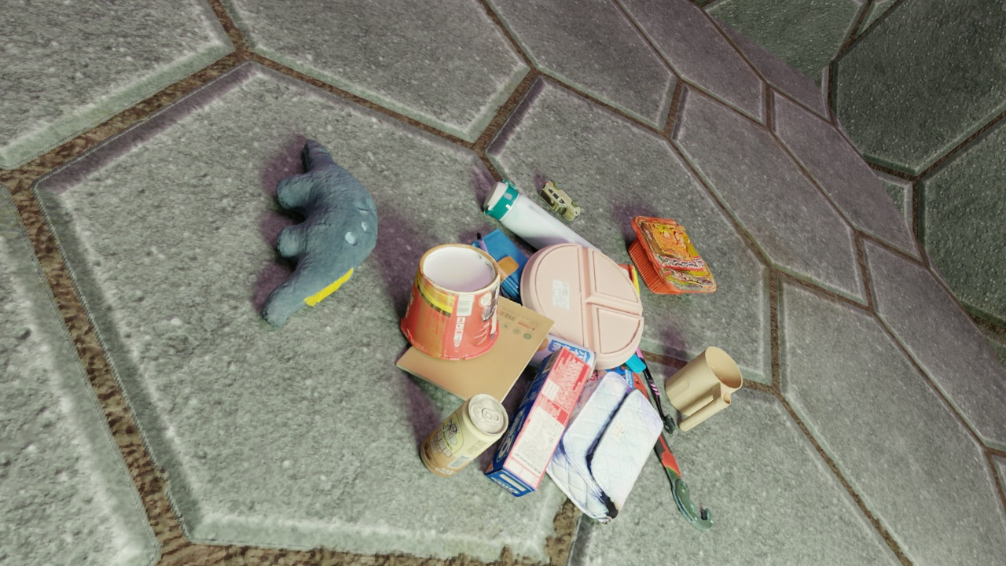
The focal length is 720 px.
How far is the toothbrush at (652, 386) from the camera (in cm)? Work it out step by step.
Edge pixels: (638, 347), (673, 432)
Real size across the line of sight ≈ 15.6 cm
Size in the image = sqrt((673 - 638)^2 + (432 - 347)^2) = 92 px
Depth = focal length * real size / size in the image = 720 * 15.6 / 92 = 122.1 cm
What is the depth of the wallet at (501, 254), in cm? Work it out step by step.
Edge pixels: (477, 232), (516, 302)
Real size across the line of sight ≈ 13.2 cm
Size in the image = sqrt((516 - 477)^2 + (302 - 232)^2) = 80 px
Depth = focal length * real size / size in the image = 720 * 13.2 / 80 = 118.8 cm
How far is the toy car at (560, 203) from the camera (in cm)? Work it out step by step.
Edge pixels: (543, 186), (577, 217)
Real size across the line of sight ≈ 8.9 cm
Size in the image = sqrt((577 - 543)^2 + (217 - 186)^2) = 46 px
Depth = focal length * real size / size in the image = 720 * 8.9 / 46 = 139.3 cm
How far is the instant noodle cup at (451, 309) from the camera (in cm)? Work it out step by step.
Edge pixels: (450, 243), (450, 360)
Real size across the line of sight ≈ 15.9 cm
Size in the image = 360 - 243 = 117 px
Depth = focal length * real size / size in the image = 720 * 15.9 / 117 = 97.8 cm
